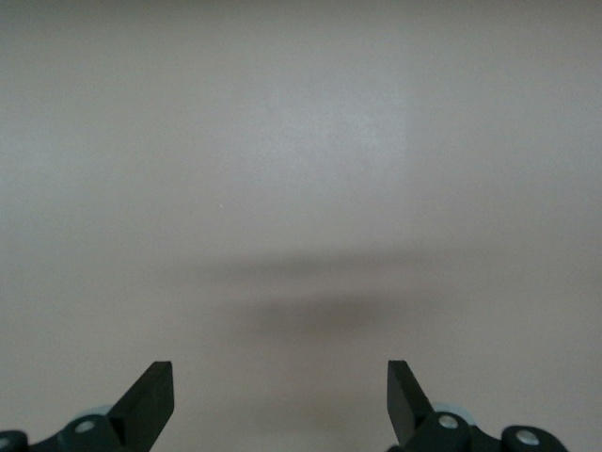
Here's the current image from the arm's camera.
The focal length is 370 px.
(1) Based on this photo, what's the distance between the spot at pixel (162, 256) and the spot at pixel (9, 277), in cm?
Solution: about 24.9 centimeters
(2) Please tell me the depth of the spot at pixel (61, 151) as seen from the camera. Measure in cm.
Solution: about 53.7 centimeters
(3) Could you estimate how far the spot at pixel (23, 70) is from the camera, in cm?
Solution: about 52.6 centimeters
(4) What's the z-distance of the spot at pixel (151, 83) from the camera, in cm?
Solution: about 51.9 centimeters
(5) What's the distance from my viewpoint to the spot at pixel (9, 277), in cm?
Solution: about 56.5 centimeters
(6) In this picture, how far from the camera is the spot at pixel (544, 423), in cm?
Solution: about 54.6 centimeters
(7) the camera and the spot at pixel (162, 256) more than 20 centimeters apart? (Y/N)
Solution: Y
